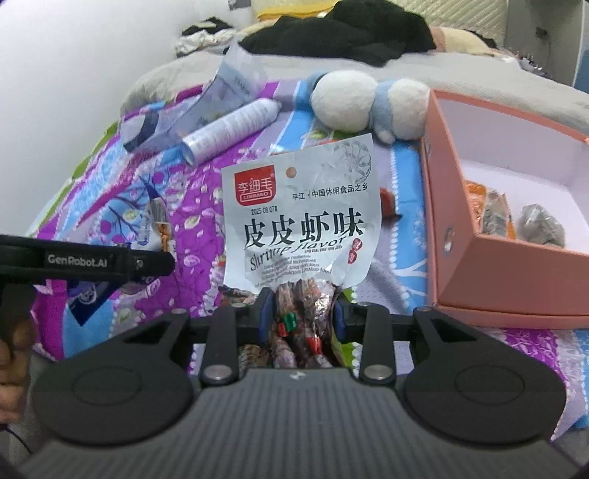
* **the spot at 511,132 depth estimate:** 32.9 centimeters
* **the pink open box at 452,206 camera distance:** 20.9 centimeters
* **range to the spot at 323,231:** 15.5 centimeters
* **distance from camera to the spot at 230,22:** 161.1 centimeters
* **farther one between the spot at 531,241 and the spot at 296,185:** the spot at 531,241
